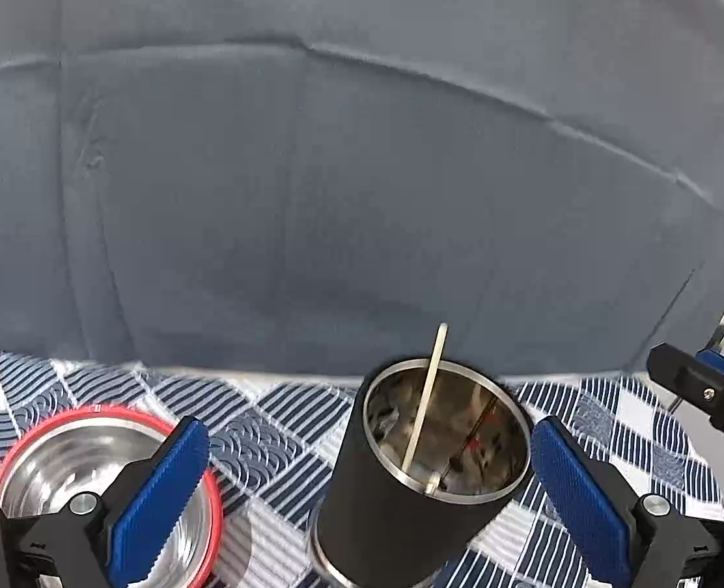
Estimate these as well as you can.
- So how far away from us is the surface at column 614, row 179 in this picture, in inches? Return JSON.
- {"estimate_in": 13.2}
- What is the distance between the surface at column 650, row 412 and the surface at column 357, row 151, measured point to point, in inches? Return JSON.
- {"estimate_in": 22.3}
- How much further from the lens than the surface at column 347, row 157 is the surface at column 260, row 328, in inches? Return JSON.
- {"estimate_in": 3.1}
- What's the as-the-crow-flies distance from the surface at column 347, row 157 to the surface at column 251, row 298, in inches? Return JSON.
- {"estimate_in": 5.8}
